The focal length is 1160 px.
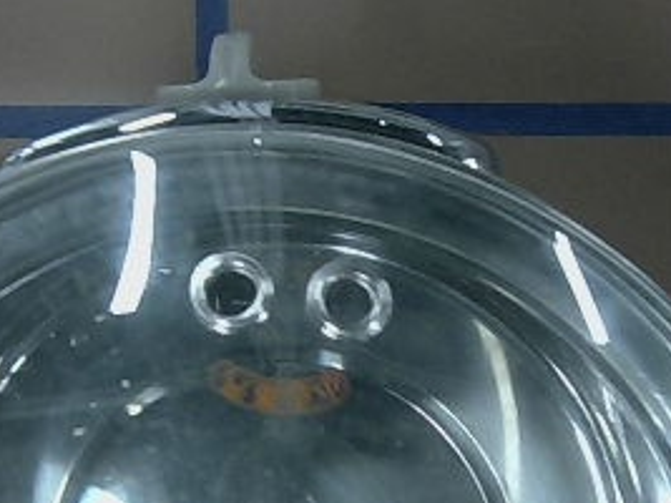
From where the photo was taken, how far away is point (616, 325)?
0.238m

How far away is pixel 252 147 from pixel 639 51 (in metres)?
0.170

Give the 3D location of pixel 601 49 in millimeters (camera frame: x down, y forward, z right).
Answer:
(-62, 361, 82)

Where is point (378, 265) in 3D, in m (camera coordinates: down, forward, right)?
(0.003, 0.278, 0.010)

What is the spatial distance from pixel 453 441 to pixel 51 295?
12.0 cm

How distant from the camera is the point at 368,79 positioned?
0.363 metres

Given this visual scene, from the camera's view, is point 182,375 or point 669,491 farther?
point 182,375

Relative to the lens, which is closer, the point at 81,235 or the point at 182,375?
the point at 81,235

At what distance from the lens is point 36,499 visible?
32.0 cm

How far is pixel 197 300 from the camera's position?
0.294m

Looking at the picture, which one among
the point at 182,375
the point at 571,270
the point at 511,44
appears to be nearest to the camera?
the point at 571,270

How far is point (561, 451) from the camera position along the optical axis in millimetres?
304

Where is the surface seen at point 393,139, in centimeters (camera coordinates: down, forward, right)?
(-2.3, 23.9, 1.2)

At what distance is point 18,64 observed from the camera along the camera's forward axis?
0.367 meters

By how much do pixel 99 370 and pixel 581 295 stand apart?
13.6 centimetres

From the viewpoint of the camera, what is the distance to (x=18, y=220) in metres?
0.243

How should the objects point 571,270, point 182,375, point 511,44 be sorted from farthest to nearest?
point 511,44 → point 182,375 → point 571,270

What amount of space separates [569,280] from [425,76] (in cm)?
14.0

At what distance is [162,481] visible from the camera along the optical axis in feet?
1.070

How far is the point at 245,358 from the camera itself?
31.2cm

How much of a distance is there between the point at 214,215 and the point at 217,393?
0.080 metres

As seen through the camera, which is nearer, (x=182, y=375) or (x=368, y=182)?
(x=368, y=182)

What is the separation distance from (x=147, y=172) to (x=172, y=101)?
32 mm
